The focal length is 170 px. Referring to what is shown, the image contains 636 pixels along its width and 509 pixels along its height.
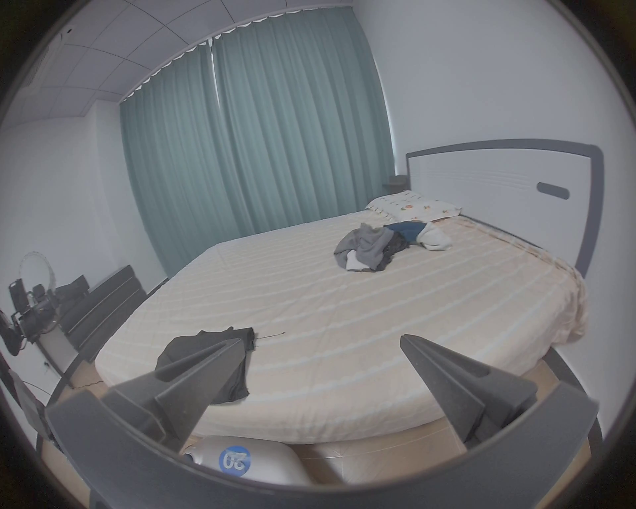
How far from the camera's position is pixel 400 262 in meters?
0.627

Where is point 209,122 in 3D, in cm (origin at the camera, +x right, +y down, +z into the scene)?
(-115.8, -141.5, 135.5)

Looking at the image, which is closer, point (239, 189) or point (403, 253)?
point (403, 253)

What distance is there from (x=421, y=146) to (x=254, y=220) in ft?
5.768

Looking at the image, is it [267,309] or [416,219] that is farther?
[416,219]

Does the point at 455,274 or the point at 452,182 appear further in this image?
the point at 452,182

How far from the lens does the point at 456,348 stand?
275mm

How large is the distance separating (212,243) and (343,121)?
79.30 inches

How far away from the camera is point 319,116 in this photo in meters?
1.406

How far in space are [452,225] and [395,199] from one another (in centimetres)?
51.8

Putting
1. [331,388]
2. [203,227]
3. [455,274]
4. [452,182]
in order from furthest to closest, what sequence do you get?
1. [203,227]
2. [452,182]
3. [455,274]
4. [331,388]

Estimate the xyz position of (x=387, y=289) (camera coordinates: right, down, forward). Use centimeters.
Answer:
(21.9, 10.7, 51.4)

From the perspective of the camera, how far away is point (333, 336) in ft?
1.311

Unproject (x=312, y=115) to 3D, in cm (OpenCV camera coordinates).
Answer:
(-4.9, -136.4, 139.7)

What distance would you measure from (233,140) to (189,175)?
0.650 m

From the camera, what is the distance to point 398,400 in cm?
23.6

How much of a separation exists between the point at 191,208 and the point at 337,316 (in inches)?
83.62

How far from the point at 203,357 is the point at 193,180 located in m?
2.232

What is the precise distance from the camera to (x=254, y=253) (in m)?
1.090

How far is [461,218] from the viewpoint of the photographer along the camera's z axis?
827 millimetres

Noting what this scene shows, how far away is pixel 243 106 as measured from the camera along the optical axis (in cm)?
132.2

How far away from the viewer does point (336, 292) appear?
0.558 meters

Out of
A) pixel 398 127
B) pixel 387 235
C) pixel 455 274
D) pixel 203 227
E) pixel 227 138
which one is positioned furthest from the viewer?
pixel 203 227
